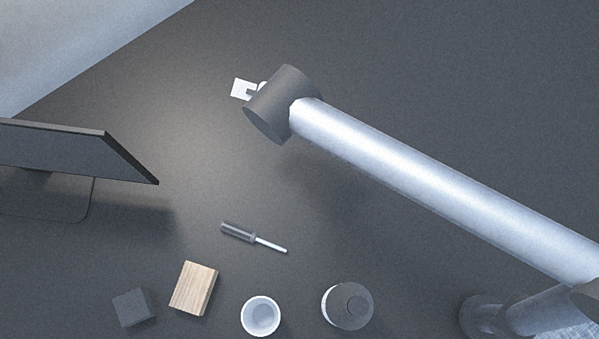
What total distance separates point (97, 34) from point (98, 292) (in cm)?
53.8

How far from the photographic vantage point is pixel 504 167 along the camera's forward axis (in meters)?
1.177

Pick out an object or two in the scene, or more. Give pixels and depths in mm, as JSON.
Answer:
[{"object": "bottle", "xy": [347, 306], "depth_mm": 817}, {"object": "cube", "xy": [134, 306], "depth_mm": 1050}, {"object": "screwdriver", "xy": [246, 234], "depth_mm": 1116}, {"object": "cup", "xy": [261, 316], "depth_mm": 1100}]

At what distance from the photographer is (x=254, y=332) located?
1.007m

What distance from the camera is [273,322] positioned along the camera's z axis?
1.074m

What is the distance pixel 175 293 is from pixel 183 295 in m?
0.015

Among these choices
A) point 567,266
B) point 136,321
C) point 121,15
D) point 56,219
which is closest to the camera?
point 567,266

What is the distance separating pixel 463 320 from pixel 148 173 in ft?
2.068

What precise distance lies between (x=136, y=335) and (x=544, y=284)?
78.7cm

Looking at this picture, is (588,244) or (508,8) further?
(508,8)

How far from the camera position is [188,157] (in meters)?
1.171

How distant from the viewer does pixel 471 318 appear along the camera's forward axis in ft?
3.528

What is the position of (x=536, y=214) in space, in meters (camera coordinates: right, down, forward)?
(0.234, 0.044, 0.574)

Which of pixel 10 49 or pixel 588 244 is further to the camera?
pixel 10 49

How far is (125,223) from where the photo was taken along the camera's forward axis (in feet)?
3.736

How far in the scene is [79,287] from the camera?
1.110 meters

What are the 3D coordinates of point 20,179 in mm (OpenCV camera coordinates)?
(-549, 19, 1145)

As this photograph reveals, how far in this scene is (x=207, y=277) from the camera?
1.061 meters
